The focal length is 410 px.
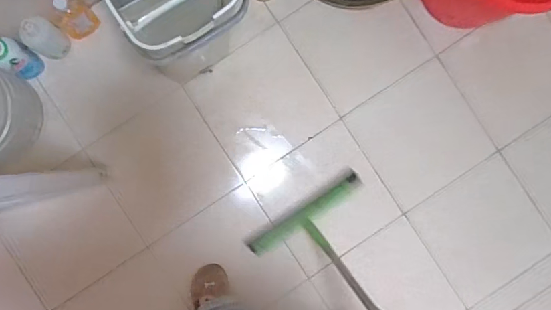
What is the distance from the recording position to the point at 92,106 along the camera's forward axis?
1.036m

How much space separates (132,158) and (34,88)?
0.996 feet

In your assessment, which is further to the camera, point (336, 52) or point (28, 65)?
point (336, 52)

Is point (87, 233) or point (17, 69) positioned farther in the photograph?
point (87, 233)

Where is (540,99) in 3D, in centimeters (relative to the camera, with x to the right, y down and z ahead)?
(70.4, -15.0, 117.3)

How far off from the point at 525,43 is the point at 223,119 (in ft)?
2.719

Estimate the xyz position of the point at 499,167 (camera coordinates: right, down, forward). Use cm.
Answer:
(58.2, 3.1, 114.0)

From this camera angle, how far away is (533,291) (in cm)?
114.7

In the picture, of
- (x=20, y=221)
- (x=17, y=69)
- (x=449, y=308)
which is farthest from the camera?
(x=449, y=308)

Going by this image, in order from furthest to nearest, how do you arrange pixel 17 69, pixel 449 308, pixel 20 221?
pixel 449 308, pixel 20 221, pixel 17 69

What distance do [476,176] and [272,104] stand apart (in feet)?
1.879

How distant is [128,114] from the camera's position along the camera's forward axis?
3.428 ft

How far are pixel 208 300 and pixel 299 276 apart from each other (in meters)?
0.242

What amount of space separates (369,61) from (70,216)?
0.887 metres

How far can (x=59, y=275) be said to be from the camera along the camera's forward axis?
104.7 cm

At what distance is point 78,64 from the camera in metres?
1.010

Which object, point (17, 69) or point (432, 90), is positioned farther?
point (432, 90)

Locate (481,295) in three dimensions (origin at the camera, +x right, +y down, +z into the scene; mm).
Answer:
(530, 366, 1131)

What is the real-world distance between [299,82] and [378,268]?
0.518m

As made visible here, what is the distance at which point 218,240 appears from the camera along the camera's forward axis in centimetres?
106.4

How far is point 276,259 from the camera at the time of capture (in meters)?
1.056

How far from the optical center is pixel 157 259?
1041 mm

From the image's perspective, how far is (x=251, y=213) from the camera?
41.91 inches
